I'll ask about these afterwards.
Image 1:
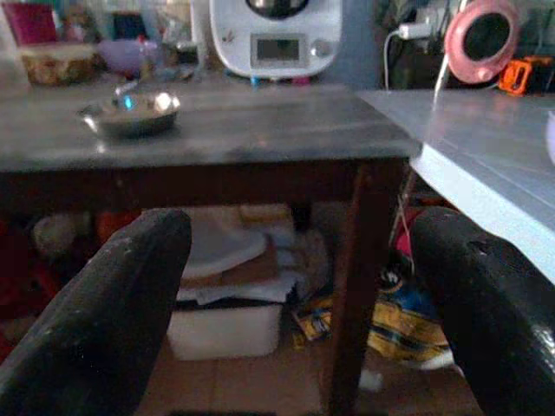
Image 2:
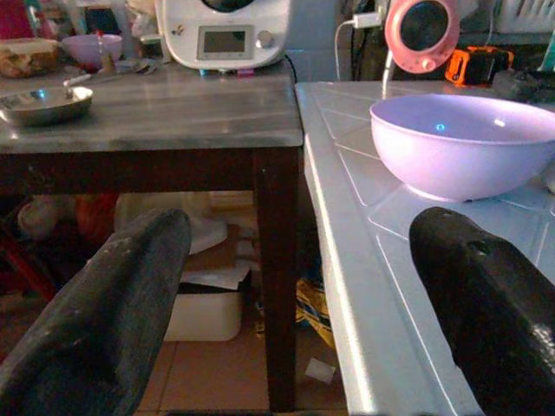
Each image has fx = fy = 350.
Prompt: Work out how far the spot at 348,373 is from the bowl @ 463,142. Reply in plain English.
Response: Looks like 14.6 cm.

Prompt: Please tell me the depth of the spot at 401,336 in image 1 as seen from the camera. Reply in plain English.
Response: It's about 77.6 cm away.

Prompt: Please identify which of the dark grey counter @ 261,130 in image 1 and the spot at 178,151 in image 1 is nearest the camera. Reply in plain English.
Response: The spot at 178,151 in image 1, by the look of it.

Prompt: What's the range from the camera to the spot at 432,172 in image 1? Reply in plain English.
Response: That's 39.1 cm.

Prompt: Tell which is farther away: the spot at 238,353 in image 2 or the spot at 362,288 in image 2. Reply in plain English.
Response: the spot at 238,353 in image 2

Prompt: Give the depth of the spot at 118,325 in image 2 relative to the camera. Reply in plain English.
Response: It's 5.9 cm away.

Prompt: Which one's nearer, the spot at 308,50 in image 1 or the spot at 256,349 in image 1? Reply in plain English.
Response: The spot at 308,50 in image 1 is closest.

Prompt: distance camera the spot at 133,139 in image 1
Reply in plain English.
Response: Depth: 41.7 cm.

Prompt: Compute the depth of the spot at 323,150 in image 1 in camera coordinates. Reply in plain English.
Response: Roughly 39.5 cm.

